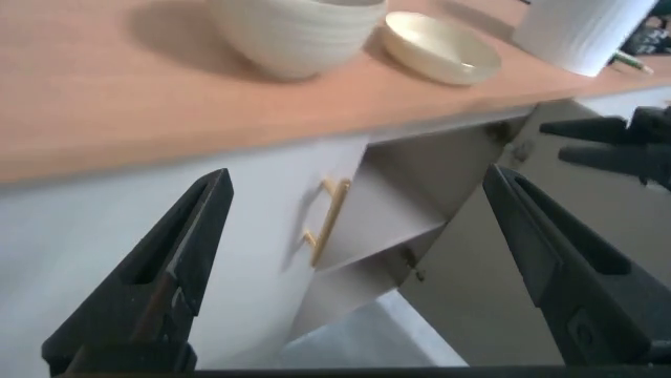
[request] Quick one: the spot at [408, 146] nearer the lens than the spot at [315, 103]? Return a boolean.
[reply] false
[request] In this picture, how far from the camera is the spot at [560, 75]?
[reply] approx. 49.6cm
[request] what depth is the spot at [520, 163] at
[reply] approx. 59.9cm
